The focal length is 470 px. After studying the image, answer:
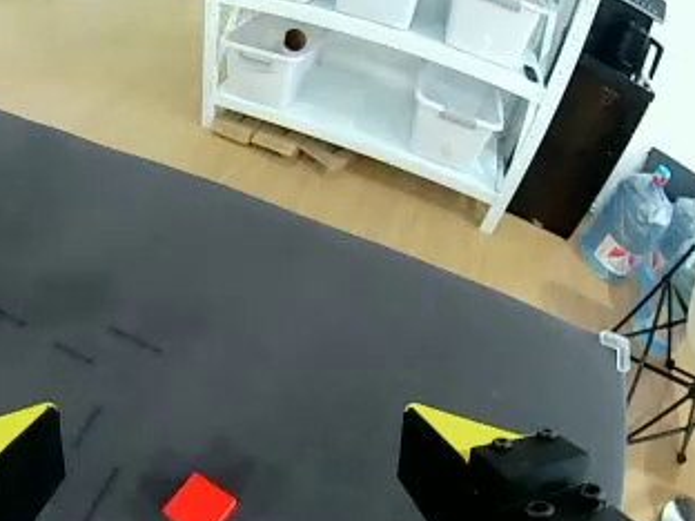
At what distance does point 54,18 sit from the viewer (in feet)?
6.866

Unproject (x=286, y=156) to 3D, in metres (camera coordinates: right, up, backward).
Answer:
(-0.214, 0.371, -1.652)

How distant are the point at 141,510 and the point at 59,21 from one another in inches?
111.47

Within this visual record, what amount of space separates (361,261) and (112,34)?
2369mm

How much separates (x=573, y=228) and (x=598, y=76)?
604mm

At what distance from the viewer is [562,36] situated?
1268 mm

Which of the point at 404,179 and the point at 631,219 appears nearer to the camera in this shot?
the point at 631,219

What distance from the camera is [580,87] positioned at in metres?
1.319

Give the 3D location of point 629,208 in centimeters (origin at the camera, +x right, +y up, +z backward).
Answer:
(100.8, 17.0, -144.2)

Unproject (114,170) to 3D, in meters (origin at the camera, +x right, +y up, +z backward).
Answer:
(-0.226, 0.090, -0.416)

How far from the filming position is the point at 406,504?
28.1 cm

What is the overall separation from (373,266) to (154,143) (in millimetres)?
1407

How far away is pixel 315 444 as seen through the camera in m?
0.296

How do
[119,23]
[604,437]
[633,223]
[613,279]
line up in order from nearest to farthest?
[604,437], [633,223], [613,279], [119,23]

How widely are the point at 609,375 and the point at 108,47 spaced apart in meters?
2.400

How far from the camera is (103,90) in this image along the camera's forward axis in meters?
1.708

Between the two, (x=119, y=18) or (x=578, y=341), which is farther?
(x=119, y=18)

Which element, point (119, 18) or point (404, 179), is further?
point (119, 18)

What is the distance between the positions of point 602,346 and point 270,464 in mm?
334

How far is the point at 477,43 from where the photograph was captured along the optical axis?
4.062 ft

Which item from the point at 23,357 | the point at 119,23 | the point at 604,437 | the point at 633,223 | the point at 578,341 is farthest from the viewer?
the point at 119,23

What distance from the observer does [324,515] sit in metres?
0.265

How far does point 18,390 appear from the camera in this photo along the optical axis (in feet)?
0.845
